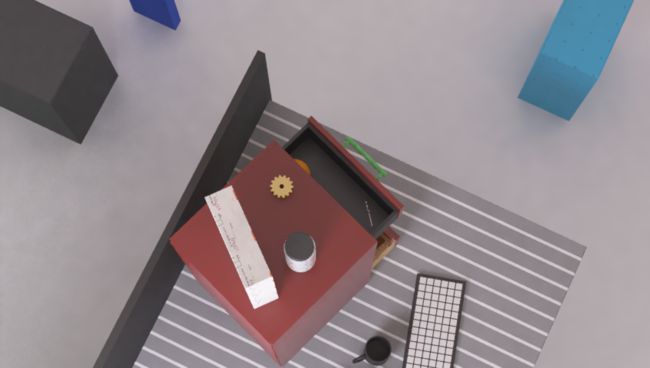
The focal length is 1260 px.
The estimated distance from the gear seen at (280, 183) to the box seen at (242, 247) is 35 cm.
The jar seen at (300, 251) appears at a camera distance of 256 cm.
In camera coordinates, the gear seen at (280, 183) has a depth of 272 cm.
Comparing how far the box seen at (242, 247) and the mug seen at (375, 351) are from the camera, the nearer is the box.
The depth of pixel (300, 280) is 269 cm.
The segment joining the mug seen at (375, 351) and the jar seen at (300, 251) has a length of 77 cm.
